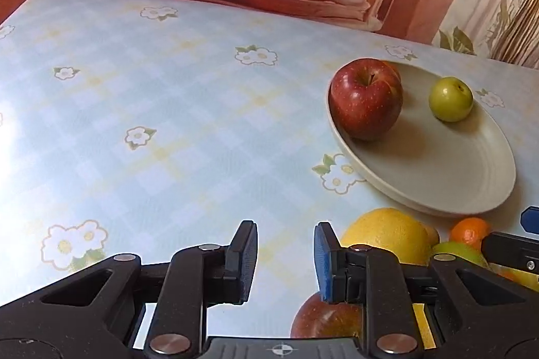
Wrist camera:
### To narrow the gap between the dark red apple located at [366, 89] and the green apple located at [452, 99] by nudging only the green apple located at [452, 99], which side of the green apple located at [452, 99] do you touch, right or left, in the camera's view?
right

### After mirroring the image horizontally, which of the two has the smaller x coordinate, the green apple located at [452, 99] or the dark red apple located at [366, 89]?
the green apple

